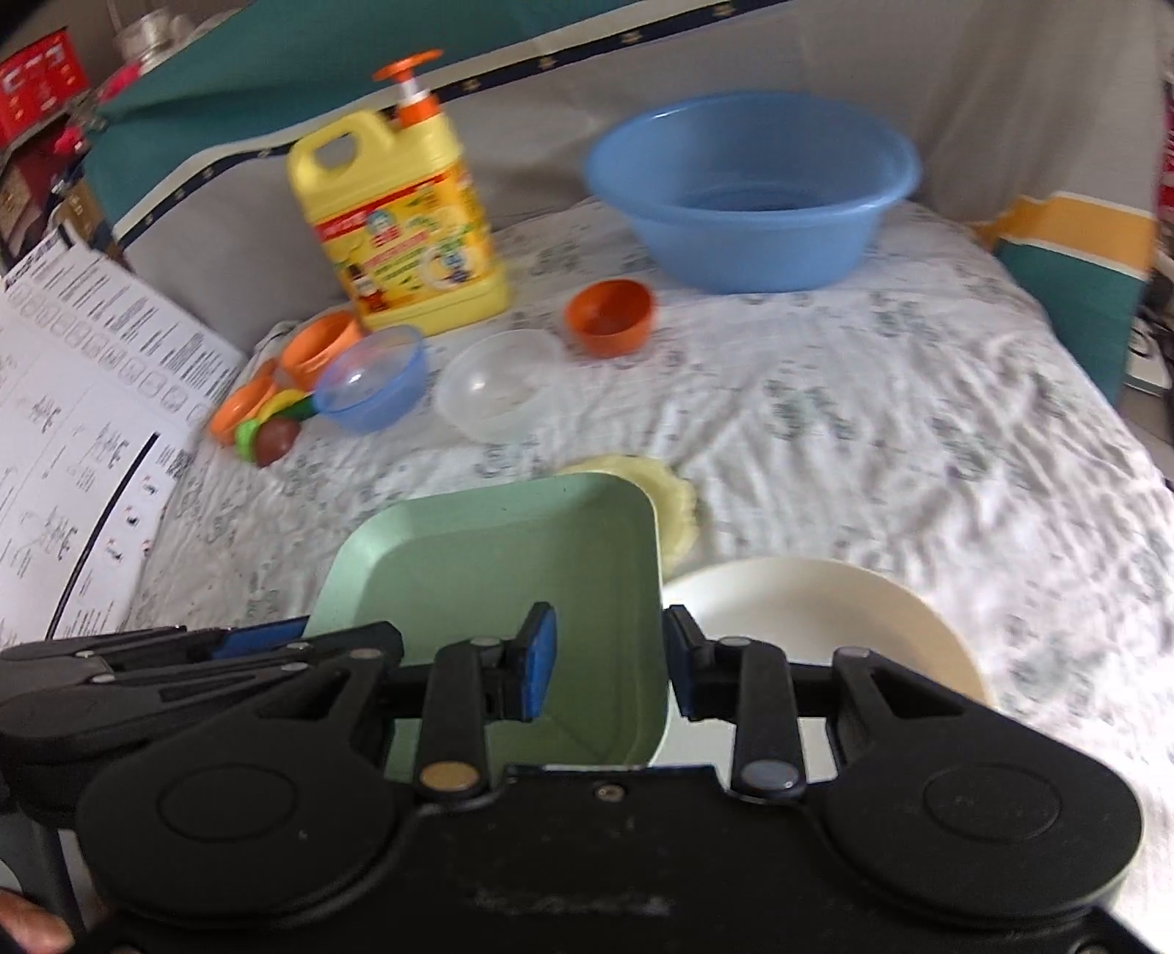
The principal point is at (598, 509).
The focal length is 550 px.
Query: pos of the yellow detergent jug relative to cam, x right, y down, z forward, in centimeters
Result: (-17.7, -22.4, 39.4)
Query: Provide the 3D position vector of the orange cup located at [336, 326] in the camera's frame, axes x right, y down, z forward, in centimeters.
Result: (-29.2, -17.0, 51.6)
